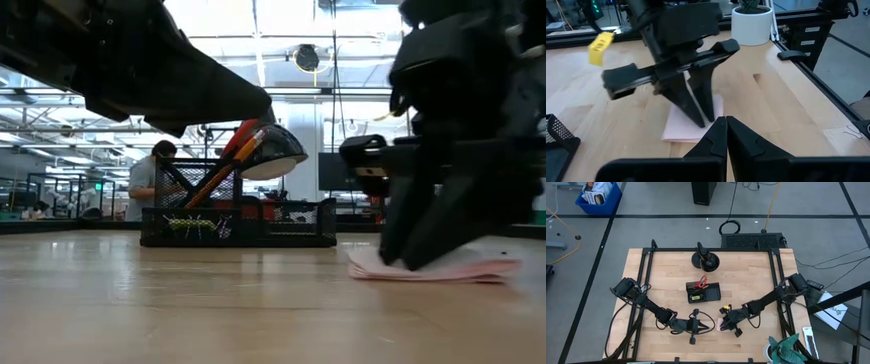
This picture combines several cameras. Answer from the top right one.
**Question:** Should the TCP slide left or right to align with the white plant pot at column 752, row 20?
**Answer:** right

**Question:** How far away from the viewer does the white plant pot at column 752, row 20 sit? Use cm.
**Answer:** Close to 36.4 cm.

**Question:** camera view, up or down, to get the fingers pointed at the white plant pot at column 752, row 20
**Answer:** That's a move up.

